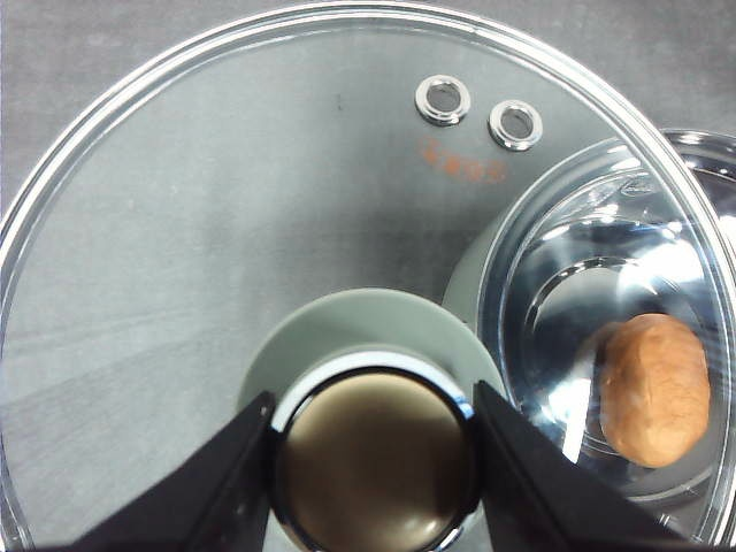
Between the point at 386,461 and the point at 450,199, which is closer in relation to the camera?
the point at 386,461

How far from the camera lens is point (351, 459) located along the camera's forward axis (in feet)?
0.345

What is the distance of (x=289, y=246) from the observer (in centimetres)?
42.7

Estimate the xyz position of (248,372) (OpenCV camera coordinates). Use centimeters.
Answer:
(-3.3, 2.4, 12.8)

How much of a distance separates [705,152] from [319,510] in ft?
0.963

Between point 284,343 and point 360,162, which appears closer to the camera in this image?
point 284,343

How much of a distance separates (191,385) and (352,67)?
0.989 ft

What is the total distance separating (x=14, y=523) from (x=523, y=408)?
0.965ft

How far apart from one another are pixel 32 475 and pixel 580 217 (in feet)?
1.407

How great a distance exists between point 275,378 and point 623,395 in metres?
0.262

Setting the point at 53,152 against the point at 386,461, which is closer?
the point at 386,461

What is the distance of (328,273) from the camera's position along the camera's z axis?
1.386 feet

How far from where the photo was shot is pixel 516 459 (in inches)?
3.58

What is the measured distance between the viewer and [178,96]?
457mm

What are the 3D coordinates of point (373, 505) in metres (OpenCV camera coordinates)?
(-0.002, 0.046, 0.105)

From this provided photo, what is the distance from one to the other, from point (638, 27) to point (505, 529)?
51.3 cm

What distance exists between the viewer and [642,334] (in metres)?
0.318

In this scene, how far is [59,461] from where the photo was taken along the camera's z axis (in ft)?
1.266

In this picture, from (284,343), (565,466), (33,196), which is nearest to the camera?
(565,466)

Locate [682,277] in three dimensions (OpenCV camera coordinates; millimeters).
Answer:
(214, 2, 375)

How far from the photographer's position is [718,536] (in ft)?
0.538

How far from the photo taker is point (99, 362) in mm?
403

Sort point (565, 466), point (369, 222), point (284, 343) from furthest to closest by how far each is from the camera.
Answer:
point (369, 222), point (284, 343), point (565, 466)
